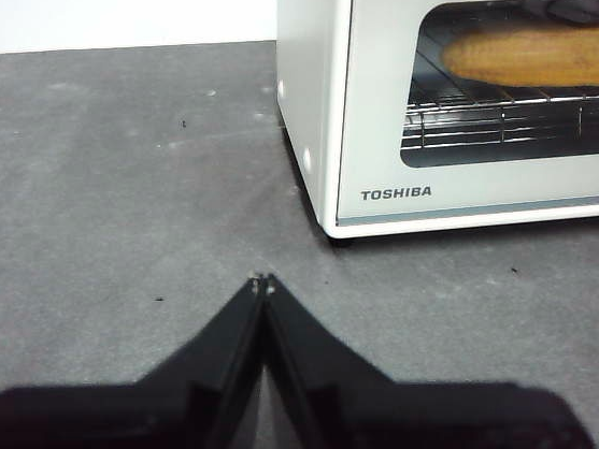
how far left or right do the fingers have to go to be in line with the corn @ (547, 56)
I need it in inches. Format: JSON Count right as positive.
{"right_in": 5.4}
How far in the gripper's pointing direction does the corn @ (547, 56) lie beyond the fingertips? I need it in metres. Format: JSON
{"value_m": 0.142}
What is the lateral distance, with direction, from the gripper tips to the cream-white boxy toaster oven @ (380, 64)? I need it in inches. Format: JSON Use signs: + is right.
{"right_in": 2.2}
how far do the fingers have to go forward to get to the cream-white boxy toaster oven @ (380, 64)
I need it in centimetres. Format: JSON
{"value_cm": 13.4}
